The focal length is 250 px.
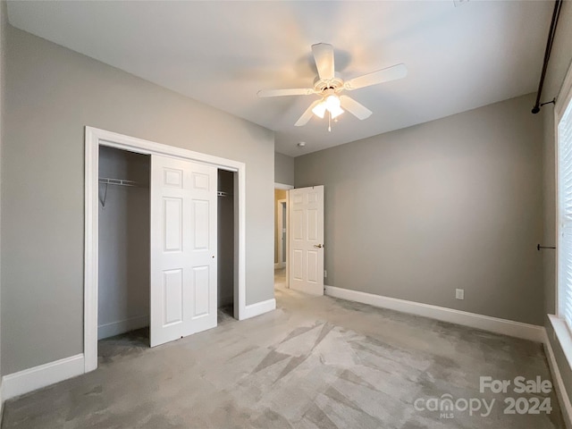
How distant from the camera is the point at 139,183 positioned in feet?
10.5

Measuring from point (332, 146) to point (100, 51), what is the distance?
3.54m

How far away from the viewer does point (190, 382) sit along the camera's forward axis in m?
2.05

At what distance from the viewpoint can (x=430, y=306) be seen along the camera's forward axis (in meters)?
3.54

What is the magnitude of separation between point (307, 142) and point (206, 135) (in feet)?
6.46

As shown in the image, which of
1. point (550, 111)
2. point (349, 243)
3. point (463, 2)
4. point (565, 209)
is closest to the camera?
point (463, 2)

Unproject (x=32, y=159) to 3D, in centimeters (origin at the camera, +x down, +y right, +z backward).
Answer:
(-44, -201, -199)

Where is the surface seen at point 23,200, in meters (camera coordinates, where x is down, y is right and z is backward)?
(-0.11, -2.03, -1.95)

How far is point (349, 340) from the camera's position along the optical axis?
2.81m

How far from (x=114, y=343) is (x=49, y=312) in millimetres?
941

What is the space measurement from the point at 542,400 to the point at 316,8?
3.28 m

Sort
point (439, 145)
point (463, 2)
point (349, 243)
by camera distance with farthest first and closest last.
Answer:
point (349, 243), point (439, 145), point (463, 2)

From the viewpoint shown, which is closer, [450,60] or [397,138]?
[450,60]

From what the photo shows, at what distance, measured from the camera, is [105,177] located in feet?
9.91

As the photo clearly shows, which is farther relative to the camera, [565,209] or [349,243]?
[349,243]

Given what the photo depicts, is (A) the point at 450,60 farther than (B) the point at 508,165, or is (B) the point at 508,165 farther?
(B) the point at 508,165

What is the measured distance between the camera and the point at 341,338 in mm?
2855

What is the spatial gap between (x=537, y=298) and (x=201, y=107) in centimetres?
445

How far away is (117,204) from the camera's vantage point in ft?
10.2

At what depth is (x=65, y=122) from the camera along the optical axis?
2.15 m

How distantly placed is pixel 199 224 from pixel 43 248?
55.6 inches

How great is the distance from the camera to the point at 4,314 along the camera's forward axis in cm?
185

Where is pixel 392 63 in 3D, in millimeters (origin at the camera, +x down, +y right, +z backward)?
(-1403, 989, -2324)
